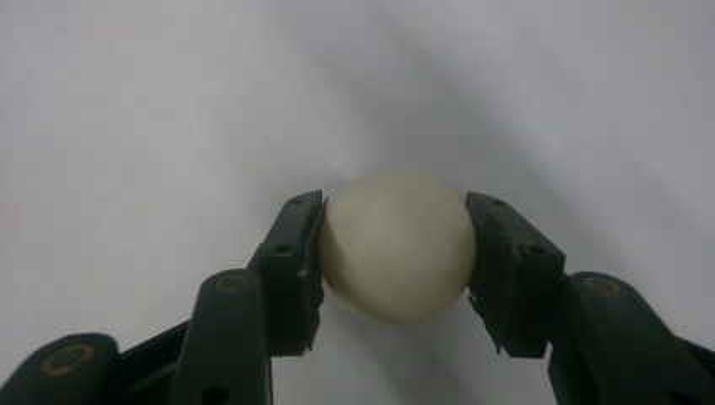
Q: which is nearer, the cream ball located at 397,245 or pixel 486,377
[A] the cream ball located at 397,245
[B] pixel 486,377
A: [A] the cream ball located at 397,245
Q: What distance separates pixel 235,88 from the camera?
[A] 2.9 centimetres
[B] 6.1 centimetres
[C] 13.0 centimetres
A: [C] 13.0 centimetres
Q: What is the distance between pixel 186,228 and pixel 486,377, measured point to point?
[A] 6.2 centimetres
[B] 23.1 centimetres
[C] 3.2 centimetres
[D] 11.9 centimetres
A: [D] 11.9 centimetres
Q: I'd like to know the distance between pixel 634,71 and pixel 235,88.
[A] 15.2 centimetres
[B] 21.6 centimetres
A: [A] 15.2 centimetres
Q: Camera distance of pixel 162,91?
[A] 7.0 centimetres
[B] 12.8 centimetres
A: [B] 12.8 centimetres
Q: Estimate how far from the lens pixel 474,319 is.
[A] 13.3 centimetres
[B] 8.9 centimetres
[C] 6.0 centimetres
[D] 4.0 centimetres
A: [A] 13.3 centimetres
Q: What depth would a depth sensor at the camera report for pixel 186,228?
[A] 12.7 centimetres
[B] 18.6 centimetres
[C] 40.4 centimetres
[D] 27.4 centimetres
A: [A] 12.7 centimetres
